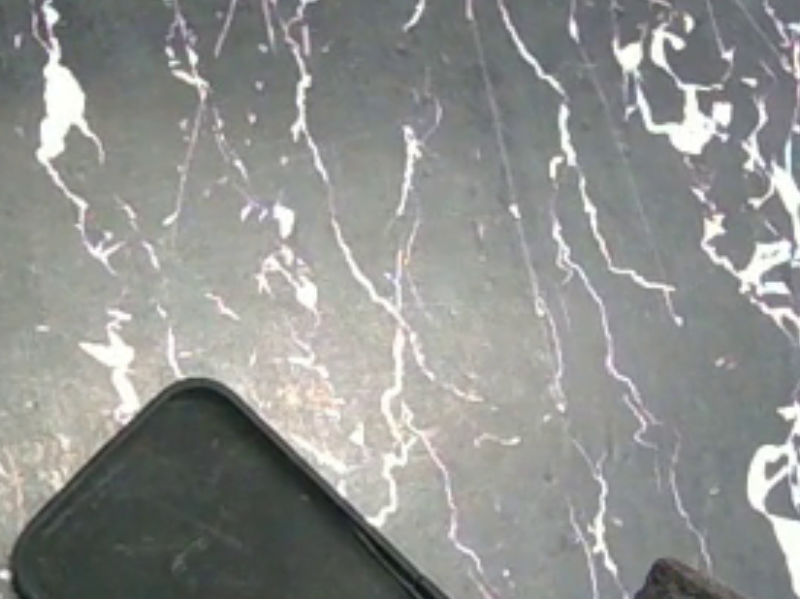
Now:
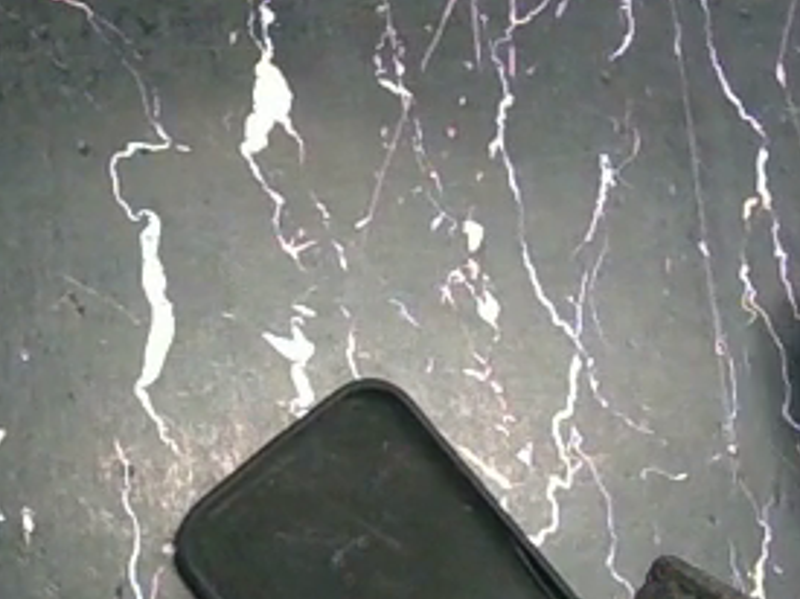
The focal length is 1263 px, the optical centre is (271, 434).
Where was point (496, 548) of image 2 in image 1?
[337, 534]
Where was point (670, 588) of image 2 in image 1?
on the gripper
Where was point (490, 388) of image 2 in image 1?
[316, 373]
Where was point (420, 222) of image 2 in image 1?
[229, 213]
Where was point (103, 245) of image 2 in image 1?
out of view
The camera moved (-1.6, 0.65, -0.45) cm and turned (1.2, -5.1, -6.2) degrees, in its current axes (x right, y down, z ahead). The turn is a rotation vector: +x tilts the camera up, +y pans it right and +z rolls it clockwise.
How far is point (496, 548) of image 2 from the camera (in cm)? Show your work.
In image 1: (337, 534)
Lens distortion: small
With the camera's turn undone = (337, 534) rotated by (-1.2, 5.1, 6.2) degrees = (438, 574)
Shift in x = 438 - 496 = -58 px
Pixels from centre = 438 - 271 = 167 px
Depth = (focal length × move right - pixels from centre × move ahead) / shift = (1263 × (-1.6) - 167 × (-0.45)) / (-58) = (-2020.8 - (-75.15)) / (-58) = -1945.65 / (-58) = 33.5 cm
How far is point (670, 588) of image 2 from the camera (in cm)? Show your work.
In image 1: it moves with the camera, so can't triangulate
Estimated depth ≈ 13.7 cm
